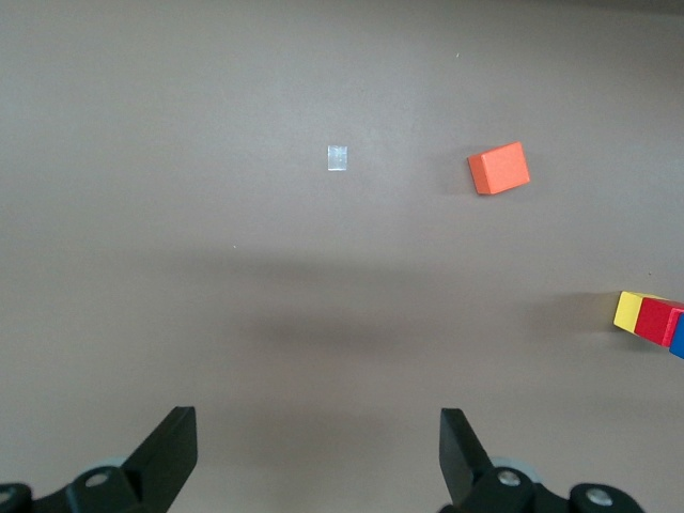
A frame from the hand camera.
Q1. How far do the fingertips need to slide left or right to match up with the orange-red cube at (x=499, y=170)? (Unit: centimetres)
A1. right 18.8

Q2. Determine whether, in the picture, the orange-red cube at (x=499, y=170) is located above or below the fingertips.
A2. above

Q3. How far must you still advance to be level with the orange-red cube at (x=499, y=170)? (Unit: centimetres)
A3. 32.7

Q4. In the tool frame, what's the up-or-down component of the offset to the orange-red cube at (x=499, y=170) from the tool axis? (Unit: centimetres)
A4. up 13.9

